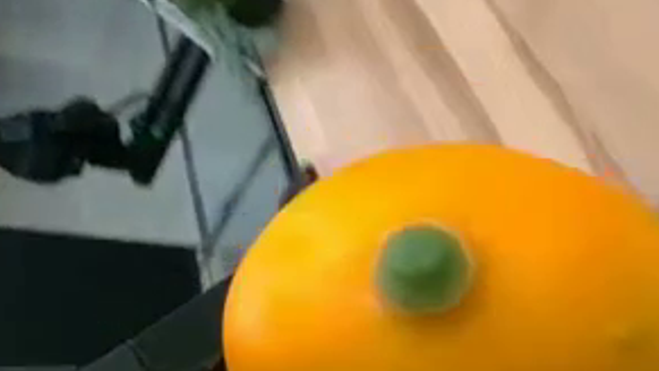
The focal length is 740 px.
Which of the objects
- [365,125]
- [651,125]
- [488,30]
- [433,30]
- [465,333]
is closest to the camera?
[465,333]

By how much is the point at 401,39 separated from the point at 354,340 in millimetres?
478

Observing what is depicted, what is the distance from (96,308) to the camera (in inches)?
95.94

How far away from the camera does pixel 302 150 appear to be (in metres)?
0.627

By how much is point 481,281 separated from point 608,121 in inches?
12.95

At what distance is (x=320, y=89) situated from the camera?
614 mm

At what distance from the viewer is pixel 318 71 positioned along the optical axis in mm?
621

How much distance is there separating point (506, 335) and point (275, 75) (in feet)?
2.124

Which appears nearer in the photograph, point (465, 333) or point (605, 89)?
point (465, 333)

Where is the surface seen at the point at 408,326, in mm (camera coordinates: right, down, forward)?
(7, 12, 62)

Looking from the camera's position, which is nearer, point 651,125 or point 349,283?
point 349,283

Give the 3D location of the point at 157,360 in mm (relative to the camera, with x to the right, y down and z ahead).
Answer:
(-16, 17, 72)

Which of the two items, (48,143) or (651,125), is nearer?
(651,125)

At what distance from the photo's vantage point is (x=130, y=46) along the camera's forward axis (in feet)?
12.381

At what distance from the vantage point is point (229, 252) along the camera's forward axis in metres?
2.648

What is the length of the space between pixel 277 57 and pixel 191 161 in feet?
7.959

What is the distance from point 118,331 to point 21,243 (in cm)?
42.6

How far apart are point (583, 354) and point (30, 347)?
7.888 ft

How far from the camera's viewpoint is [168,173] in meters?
3.242

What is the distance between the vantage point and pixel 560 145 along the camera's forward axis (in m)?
0.386

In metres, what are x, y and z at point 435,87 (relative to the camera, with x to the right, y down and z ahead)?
(0.072, -0.066, 0.484)

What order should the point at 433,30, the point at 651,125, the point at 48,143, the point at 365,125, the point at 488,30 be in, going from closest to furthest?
the point at 651,125
the point at 488,30
the point at 433,30
the point at 365,125
the point at 48,143

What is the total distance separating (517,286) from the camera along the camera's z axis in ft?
0.197
